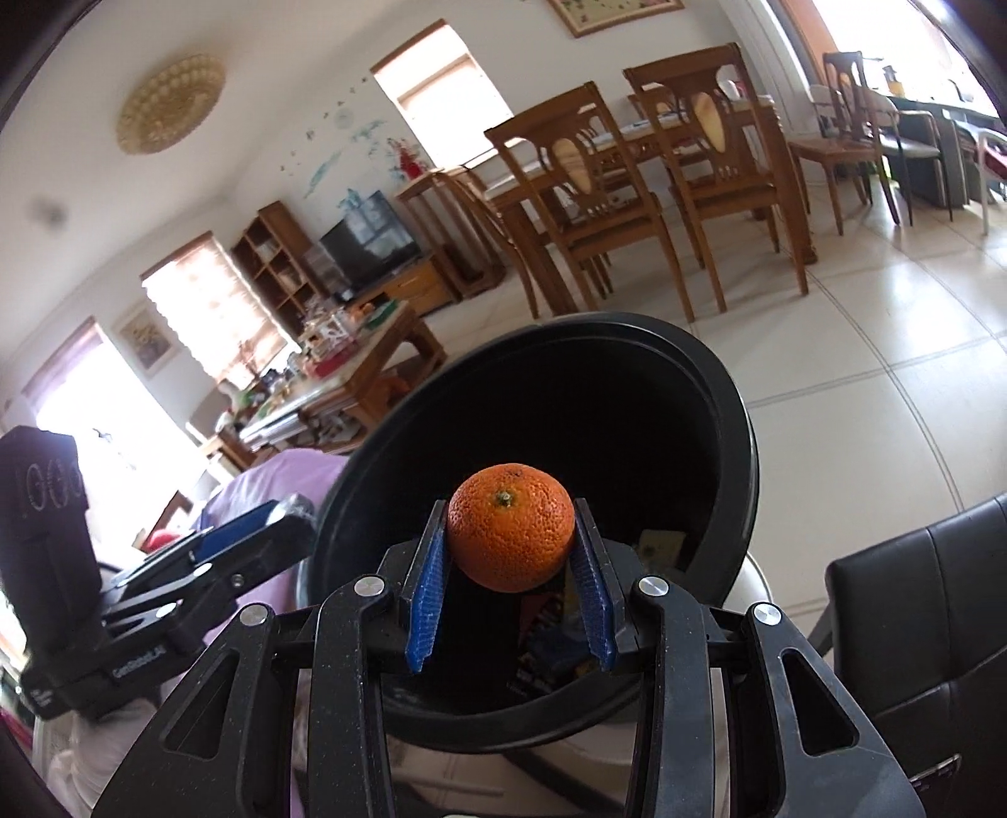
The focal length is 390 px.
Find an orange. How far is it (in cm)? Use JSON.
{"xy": [511, 512], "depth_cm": 10.9}
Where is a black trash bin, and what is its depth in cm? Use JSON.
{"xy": [617, 404], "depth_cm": 27.4}
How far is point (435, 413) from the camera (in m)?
0.31
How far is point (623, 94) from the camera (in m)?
2.10
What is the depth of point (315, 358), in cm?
214.1
